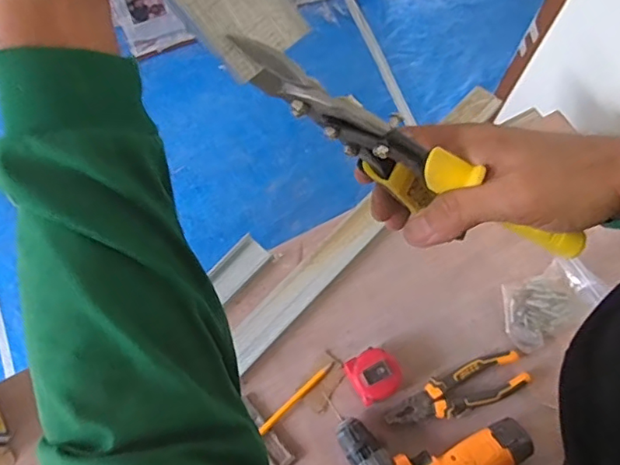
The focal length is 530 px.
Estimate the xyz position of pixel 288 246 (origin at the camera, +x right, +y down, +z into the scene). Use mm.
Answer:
(-33, 20, 778)

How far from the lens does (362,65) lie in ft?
5.94

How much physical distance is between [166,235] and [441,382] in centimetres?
51.6

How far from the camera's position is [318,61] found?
1.76 m

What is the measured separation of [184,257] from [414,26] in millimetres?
1782

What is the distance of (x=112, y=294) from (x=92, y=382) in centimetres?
4.1

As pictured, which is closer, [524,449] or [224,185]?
[524,449]

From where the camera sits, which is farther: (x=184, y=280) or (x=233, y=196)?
(x=233, y=196)

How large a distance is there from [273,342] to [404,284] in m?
0.20

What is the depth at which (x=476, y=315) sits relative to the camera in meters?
0.75

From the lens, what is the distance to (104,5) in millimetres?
270

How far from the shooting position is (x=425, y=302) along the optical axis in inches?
29.73

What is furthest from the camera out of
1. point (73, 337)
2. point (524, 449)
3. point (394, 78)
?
point (394, 78)

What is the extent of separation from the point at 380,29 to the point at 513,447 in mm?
1554

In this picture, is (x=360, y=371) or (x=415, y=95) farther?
(x=415, y=95)

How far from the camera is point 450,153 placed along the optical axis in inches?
12.50

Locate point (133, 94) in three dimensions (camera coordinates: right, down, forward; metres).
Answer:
(-0.094, -0.073, 0.278)

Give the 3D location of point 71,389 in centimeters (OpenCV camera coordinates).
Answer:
(-11.0, 7.2, 24.0)

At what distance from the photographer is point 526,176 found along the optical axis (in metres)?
0.29

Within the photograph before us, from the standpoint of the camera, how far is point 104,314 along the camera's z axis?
246mm

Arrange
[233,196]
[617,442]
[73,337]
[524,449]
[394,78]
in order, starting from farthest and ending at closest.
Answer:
[394,78] → [233,196] → [524,449] → [617,442] → [73,337]

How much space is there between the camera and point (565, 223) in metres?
0.30

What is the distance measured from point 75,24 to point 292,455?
1.882 feet
